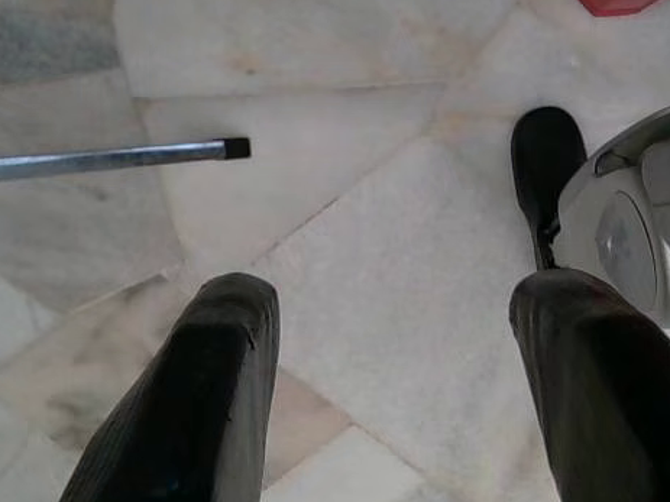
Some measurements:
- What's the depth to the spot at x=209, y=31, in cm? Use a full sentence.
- From the lens, the spot at x=209, y=31 is about 63.7 cm away.
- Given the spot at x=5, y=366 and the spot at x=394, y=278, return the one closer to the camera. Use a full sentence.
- Measured from the camera, the closer of the spot at x=5, y=366 and the spot at x=394, y=278 is the spot at x=394, y=278.
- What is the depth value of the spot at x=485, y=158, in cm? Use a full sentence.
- The spot at x=485, y=158 sits 61.6 cm from the camera.
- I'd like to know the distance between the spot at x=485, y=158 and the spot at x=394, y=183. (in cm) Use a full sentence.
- The spot at x=485, y=158 and the spot at x=394, y=183 are 9.9 cm apart.
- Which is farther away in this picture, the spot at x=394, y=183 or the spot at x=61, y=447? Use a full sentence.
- Comparing the spot at x=394, y=183 with the spot at x=61, y=447, the object at greater depth is the spot at x=61, y=447.
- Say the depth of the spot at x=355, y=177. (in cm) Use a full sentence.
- The camera sees the spot at x=355, y=177 at a depth of 64.3 cm.
